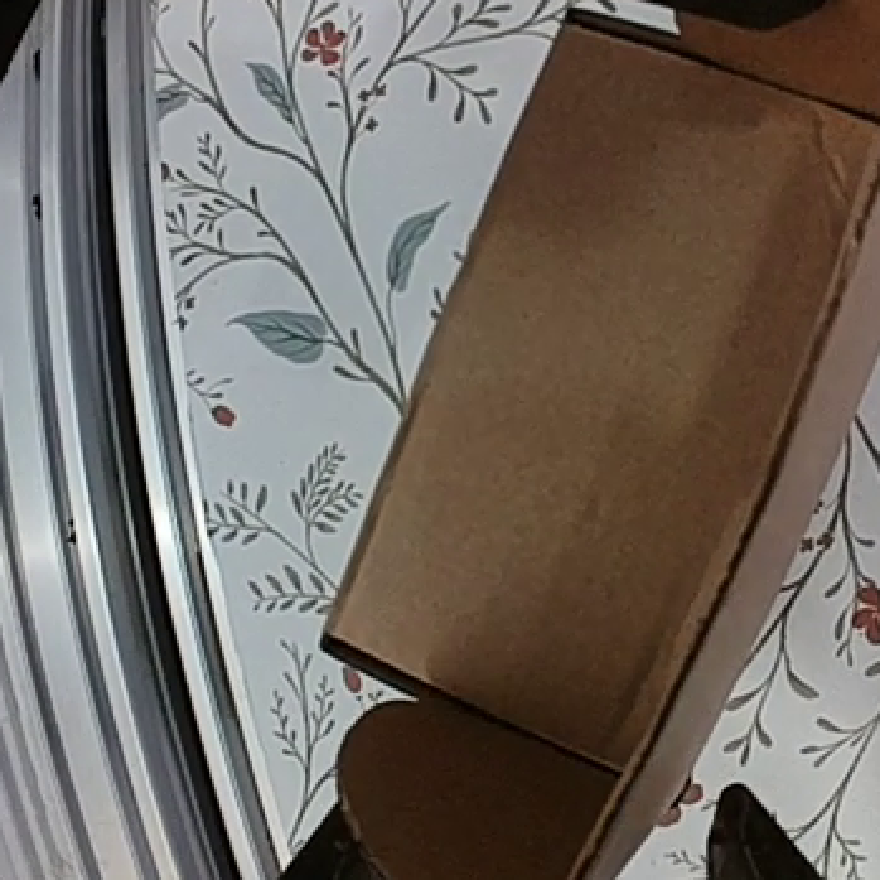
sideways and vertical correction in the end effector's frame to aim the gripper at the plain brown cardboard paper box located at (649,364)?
right: 1.6 centimeters; up: 3.8 centimeters
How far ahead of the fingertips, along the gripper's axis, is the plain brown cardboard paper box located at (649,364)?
roughly 5.0 centimeters
